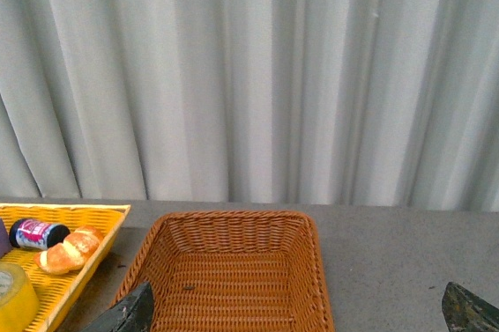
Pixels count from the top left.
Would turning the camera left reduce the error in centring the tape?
yes
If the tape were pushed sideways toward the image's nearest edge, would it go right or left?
left
